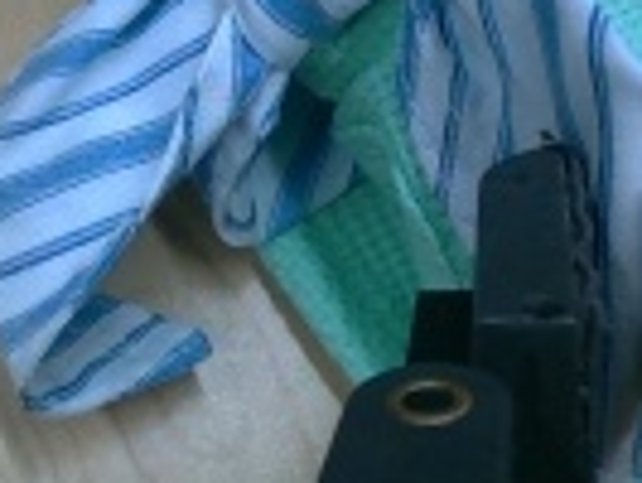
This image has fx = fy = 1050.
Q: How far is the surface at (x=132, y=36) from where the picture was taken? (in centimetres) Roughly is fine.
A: From where the picture was taken, the surface at (x=132, y=36) is about 11 centimetres away.
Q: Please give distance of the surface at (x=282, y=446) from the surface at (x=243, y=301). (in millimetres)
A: The segment joining the surface at (x=282, y=446) and the surface at (x=243, y=301) has a length of 20 millimetres.
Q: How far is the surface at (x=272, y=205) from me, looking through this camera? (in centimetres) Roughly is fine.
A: The surface at (x=272, y=205) sits 14 centimetres from the camera.
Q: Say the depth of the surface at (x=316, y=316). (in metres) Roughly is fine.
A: From the viewpoint of this photo, the surface at (x=316, y=316) is 0.15 metres away.
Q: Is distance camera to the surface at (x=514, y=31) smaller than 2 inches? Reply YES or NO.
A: NO.
